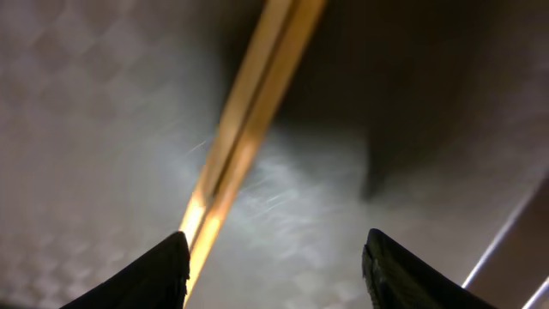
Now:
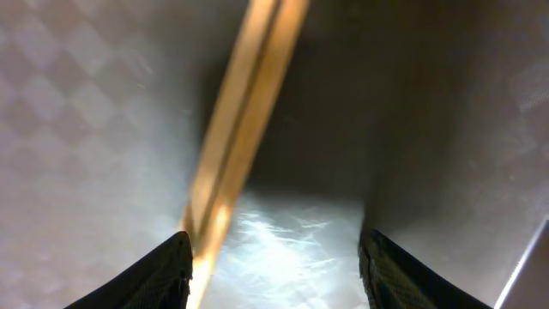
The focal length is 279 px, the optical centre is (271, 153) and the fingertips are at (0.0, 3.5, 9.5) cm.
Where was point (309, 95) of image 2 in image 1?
[337, 45]
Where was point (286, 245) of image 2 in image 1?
[300, 189]
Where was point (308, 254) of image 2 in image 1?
[319, 199]
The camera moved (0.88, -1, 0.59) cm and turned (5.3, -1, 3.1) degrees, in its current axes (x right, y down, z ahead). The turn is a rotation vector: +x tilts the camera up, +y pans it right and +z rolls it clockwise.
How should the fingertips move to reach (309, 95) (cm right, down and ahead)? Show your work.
Same point in image 1: (337, 45)
Lens distortion: small
Without the rotation = (337, 45) rotated by (-5.3, 1, -3.1) degrees = (335, 70)
Parallax in x = 335 - 309 = 26 px
Pixels from centre = 335 - 271 = 64 px
Depth = (focal length × move right - pixels from centre × move ahead) / parallax = (279 × 0.88 - 64 × 0.59) / 26 = (245.52 - 37.76) / 26 = 207.76 / 26 = 8.0 cm
Right of the camera = (x - centre x) × depth / focal length = (309 - 271) × 8.0 / 279 = 1.1 cm
Down from the camera = (y - centre y) × depth / focal length = (95 - 153) × 8.0 / 279 = -1.7 cm
Offset = (right, down, depth) - fingertips = (1.1, -1.7, 8.0) - (0.0, 3.5, 9.5) = (1.1, -5.2, -1.5) cm
Between the fingers? no
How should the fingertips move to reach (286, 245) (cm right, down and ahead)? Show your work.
Same point in image 1: (300, 189)
Lens distortion: small
Without the rotation = (300, 189) rotated by (-5.3, 1, -3.1) degrees = (308, 214)
Parallax in y = 214 - 245 = -31 px
Pixels from centre = 214 - 153 = 61 px
Depth = (focal length × move down - pixels from centre × move ahead) / parallax = (279 × (-1) - 61 × 0.59) / (-31) = (-279 - 35.99) / (-31) = -314.99 / (-31) = 10.2 cm
Right of the camera = (x - centre x) × depth / focal length = (286 - 271) × 10.2 / 279 = 0.5 cm
Down from the camera = (y - centre y) × depth / focal length = (245 - 153) × 10.2 / 279 = 3.4 cm
Offset = (right, down, depth) - fingertips = (0.5, 3.4, 10.2) - (0.0, 3.5, 9.5) = (0.5, -0.1, 0.7) cm
Between the fingers? maybe
